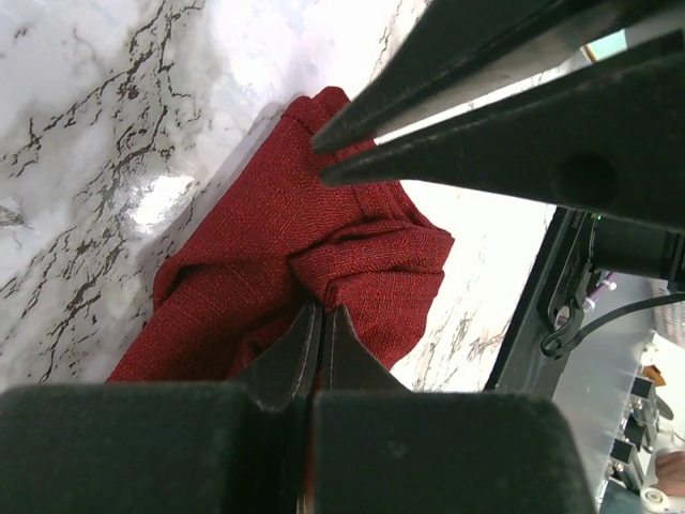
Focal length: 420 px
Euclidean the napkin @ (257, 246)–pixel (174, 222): 24 millimetres
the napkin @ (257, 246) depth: 122 millimetres
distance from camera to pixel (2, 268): 93 millimetres
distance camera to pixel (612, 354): 551 millimetres
